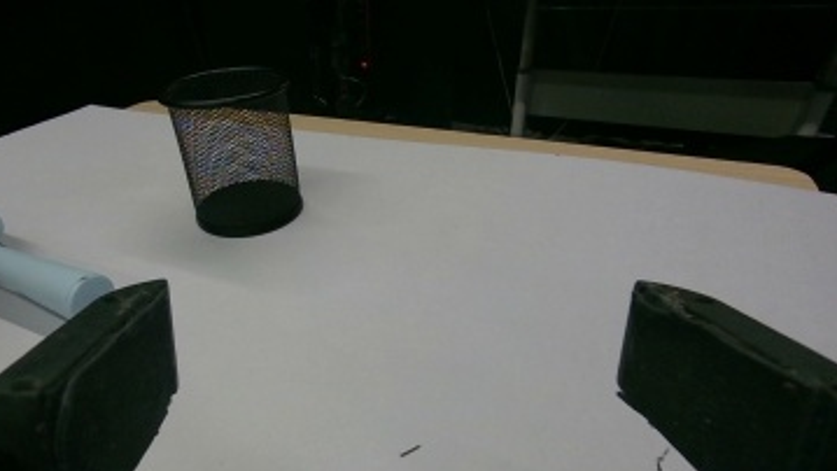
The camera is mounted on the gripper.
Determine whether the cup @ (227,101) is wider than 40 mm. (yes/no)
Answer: Yes.
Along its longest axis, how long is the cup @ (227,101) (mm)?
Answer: 122 mm.
